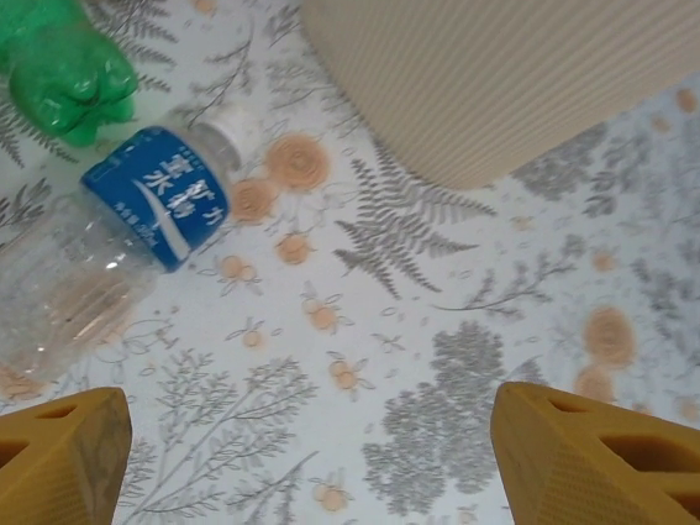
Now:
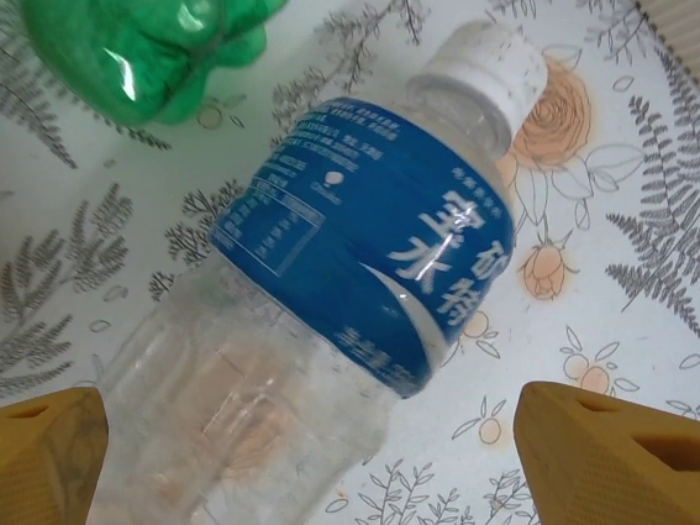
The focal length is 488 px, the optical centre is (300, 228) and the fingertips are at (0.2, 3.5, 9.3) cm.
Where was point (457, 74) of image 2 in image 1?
[213, 123]
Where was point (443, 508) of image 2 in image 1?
[217, 383]
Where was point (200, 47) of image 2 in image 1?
[87, 102]
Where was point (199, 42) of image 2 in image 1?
[86, 99]
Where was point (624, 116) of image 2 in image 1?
[348, 168]
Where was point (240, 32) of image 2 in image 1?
[112, 101]
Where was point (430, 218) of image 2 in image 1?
[165, 163]
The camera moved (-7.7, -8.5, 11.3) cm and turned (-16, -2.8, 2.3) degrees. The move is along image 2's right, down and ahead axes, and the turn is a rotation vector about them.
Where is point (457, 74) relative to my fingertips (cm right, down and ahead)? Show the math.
Match in image 1: (213, 123)
Lens distortion: small
With the camera's turn undone = (213, 123) rotated by (16, 2.8, -2.3) degrees = (222, -28)
Parallax in x = 222 - 457 = -235 px
Pixels from centre = 222 - 300 = -78 px
Depth = (focal length × move right - pixels from centre × move ahead) / parallax = (488 × (-7.7) - (-78) × 11.3) / (-235) = (-3757.6 - (-881.4)) / (-235) = -2876.2 / (-235) = 12.2 cm
Right of the camera = (x - centre x) × depth / focal length = (457 - 300) × 12.2 / 488 = 3.9 cm
Down from the camera = (y - centre y) × depth / focal length = (74 - 228) × 12.2 / 488 = -3.9 cm
From the fingertips = (right, down, depth) - fingertips = (3.9, -3.9, 12.2) - (0.2, 3.5, 9.3) = (3.7, -7.4, 2.9) cm
Would the fingertips close on that exact spot? no
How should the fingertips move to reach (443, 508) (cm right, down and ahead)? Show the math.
Match in image 1: (217, 383)
Lens distortion: small
With the camera's turn undone = (217, 383) rotated by (16, 2.8, -2.3) degrees = (248, 244)
Parallax in y = 244 - 508 = -264 px
Pixels from centre = 244 - 228 = 16 px
Depth = (focal length × move down - pixels from centre × move ahead) / parallax = (488 × (-8.5) - 16 × 11.3) / (-264) = (-4148 - 180.8) / (-264) = -4328.8 / (-264) = 16.4 cm
Right of the camera = (x - centre x) × depth / focal length = (443 - 300) × 16.4 / 488 = 4.8 cm
Down from the camera = (y - centre y) × depth / focal length = (508 - 228) × 16.4 / 488 = 9.4 cm
From the fingertips = (right, down, depth) - fingertips = (4.8, 9.4, 16.4) - (0.2, 3.5, 9.3) = (4.6, 5.9, 7.1) cm
Would the fingertips close on that exact spot? no
